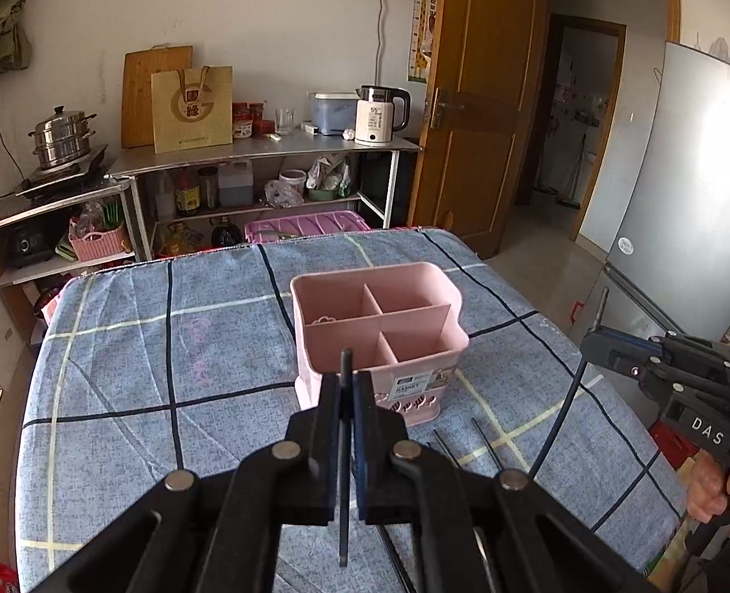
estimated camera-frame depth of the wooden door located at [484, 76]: 1.25 metres
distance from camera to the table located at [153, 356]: 0.36 metres
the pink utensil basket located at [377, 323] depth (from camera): 0.30 metres
